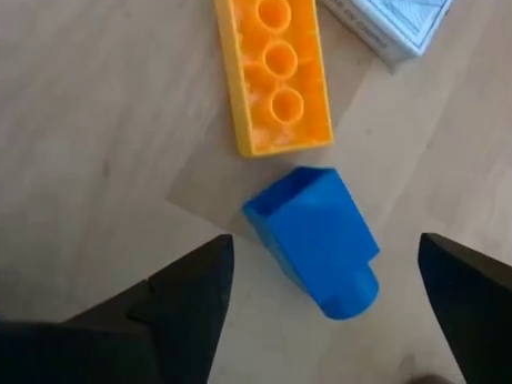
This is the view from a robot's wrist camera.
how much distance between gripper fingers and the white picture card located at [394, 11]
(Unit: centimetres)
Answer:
10 cm
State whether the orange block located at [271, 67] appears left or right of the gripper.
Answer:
left
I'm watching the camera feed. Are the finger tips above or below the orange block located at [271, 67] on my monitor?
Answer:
below
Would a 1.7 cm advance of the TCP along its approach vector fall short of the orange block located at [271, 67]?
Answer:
yes
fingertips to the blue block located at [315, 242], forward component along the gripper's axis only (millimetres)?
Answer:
15 mm
